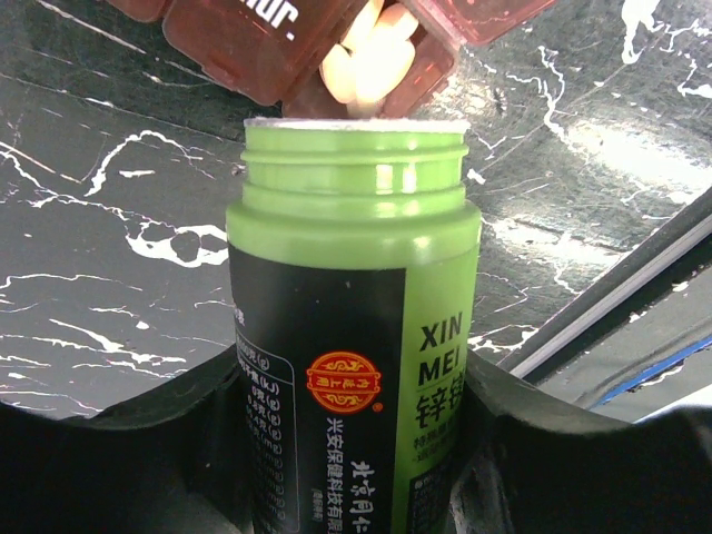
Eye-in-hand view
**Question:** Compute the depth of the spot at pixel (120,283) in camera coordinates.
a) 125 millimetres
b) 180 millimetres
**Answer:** b)

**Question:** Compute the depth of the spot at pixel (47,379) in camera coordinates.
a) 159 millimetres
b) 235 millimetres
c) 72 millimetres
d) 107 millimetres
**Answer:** b)

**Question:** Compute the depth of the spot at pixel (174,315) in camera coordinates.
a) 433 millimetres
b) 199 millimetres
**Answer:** b)

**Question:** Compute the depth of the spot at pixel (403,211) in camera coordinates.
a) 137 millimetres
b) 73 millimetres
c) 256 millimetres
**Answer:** b)

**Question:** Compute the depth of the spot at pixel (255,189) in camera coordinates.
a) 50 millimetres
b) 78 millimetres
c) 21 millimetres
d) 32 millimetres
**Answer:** b)

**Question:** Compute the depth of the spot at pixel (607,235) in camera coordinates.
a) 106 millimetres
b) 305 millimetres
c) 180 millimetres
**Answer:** c)

